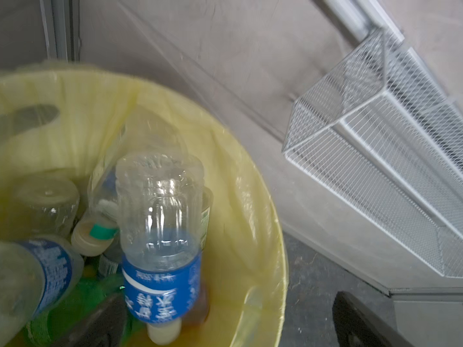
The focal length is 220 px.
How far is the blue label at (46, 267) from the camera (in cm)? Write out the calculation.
Actual size ≈ 4.9 cm
Edge pixels: (40, 238), (54, 301)
Apparent size = √((54 − 40)² + (301 − 238)²) = 65 px
Distance = focal length × actual size / apparent size = 220 × 4.9 / 65 = 16.6 cm
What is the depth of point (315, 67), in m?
0.31
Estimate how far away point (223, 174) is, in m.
0.25
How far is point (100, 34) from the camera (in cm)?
35.3
